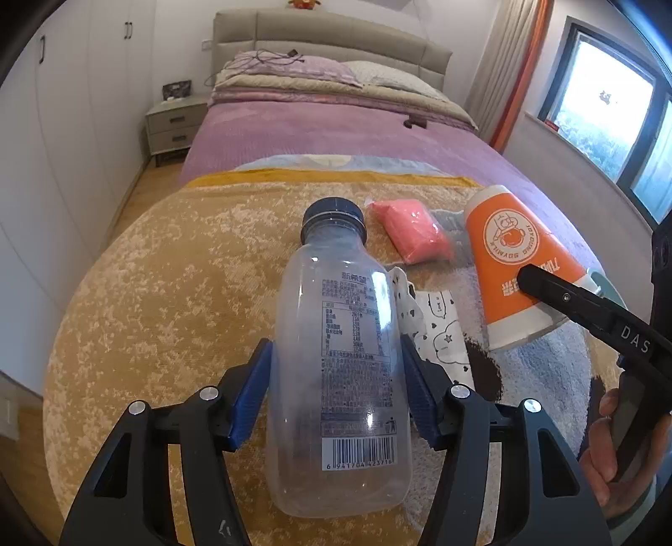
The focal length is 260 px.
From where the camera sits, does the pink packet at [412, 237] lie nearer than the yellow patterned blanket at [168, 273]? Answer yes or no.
no
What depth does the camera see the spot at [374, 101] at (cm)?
approximately 117.8 centimeters
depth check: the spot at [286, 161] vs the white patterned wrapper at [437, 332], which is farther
the spot at [286, 161]
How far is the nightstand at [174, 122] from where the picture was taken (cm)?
approximately 122.4 centimeters
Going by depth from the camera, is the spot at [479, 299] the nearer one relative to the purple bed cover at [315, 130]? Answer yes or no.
yes
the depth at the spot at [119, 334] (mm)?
approximately 106 millimeters
